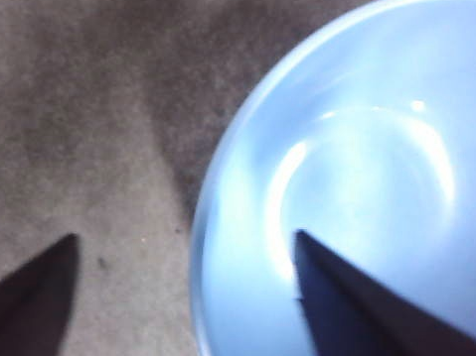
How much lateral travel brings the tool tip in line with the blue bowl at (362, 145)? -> Right by 6.0 cm.
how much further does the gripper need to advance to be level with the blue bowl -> 4.2 cm.
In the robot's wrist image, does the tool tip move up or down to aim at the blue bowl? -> Up.
